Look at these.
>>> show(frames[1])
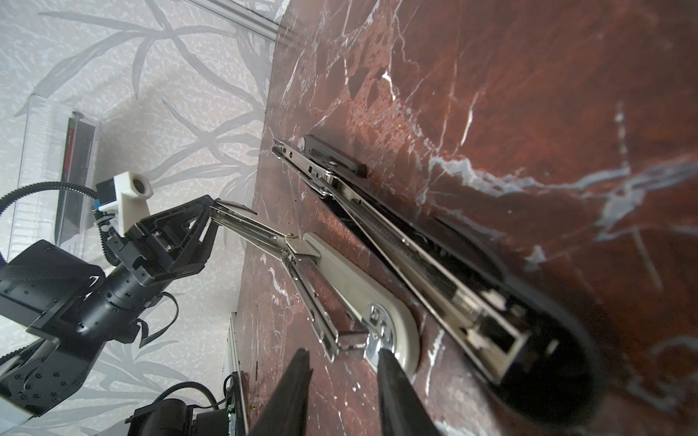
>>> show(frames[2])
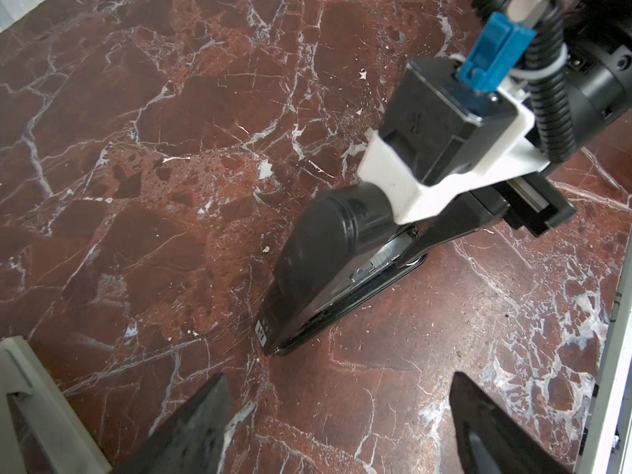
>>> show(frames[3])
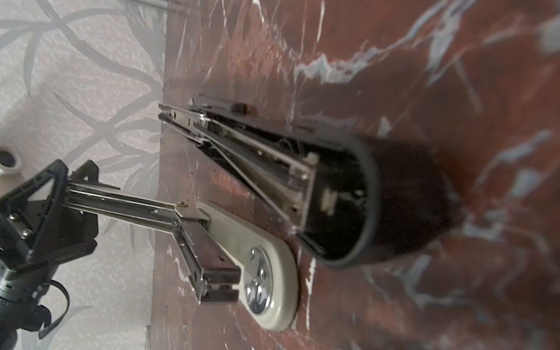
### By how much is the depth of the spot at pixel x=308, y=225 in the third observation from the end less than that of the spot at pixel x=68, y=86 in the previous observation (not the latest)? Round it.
6 cm

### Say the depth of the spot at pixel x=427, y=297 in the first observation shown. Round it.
8 cm

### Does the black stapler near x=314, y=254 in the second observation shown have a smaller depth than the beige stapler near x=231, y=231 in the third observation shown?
yes

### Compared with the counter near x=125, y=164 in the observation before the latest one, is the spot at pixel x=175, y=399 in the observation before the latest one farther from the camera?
no

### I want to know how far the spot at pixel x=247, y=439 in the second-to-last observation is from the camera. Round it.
20 cm

